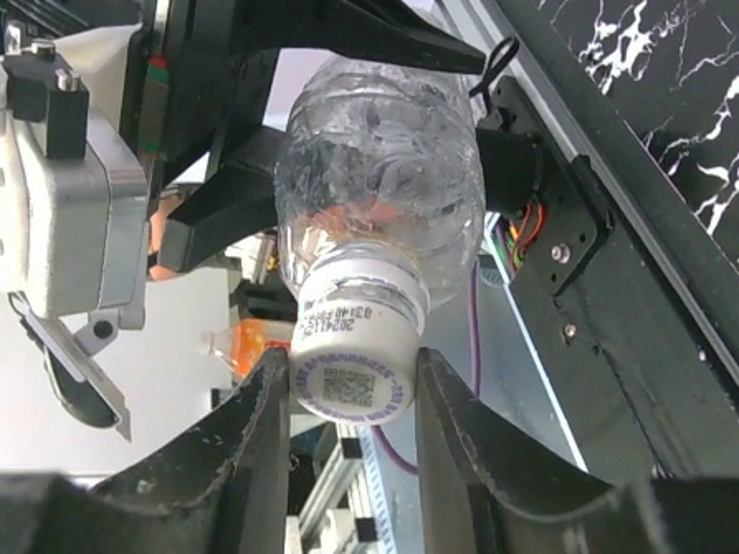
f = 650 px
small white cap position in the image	x=361, y=341
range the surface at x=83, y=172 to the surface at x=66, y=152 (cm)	0.6
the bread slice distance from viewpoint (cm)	bread slice not found
